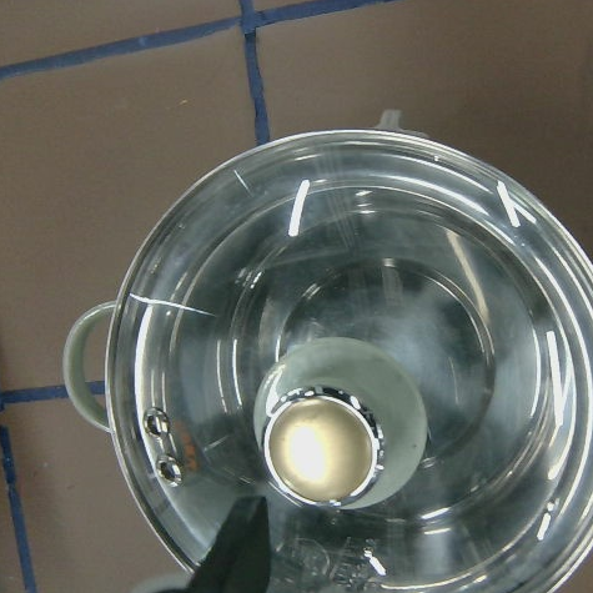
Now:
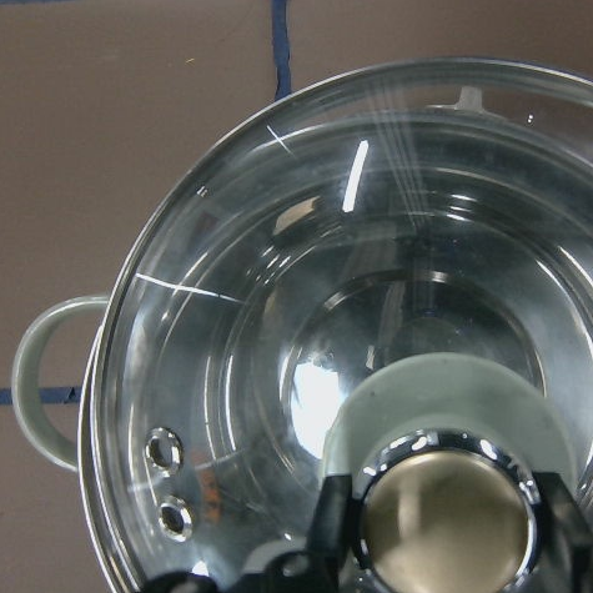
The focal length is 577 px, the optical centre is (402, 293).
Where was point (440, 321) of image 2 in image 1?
[399, 299]
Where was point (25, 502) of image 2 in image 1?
[89, 476]
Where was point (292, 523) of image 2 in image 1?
hidden
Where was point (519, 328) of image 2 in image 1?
[464, 299]
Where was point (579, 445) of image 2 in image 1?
[519, 391]
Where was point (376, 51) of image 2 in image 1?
[333, 77]
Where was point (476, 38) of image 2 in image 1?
[416, 55]
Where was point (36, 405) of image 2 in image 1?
[82, 387]
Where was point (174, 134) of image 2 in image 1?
[176, 164]
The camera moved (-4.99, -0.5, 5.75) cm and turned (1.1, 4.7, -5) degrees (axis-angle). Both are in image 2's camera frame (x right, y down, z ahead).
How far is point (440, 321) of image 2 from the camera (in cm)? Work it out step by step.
Same point in image 1: (399, 299)
Lens distortion: small
Corrected for the turn = (399, 299) rotated by (-1.1, -4.7, 5) degrees = (351, 308)
Disparity in x = 351 - 440 = -89 px
Pixels from centre = 351 - 402 = -51 px
Depth = (focal length * move right - pixels from centre * move ahead) / disparity = (577 * (-4.99) - (-51) * 5.75) / (-89) = (-2879.23 - (-293.25)) / (-89) = -2585.98 / (-89) = 29.1 cm
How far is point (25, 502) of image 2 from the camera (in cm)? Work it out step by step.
Same point in image 1: (89, 476)
Lens distortion: small
Corrected for the turn = (89, 476) rotated by (-1.1, -4.7, 5) degrees = (6, 466)
Disparity in y = 466 - 502 = -36 px
Pixels from centre = 466 - 293 = 173 px
Depth = (focal length * move down - pixels from centre * move ahead) / disparity = (577 * (-0.5) - 173 * 5.75) / (-36) = (-288.5 - 994.75) / (-36) = -1283.25 / (-36) = 35.6 cm
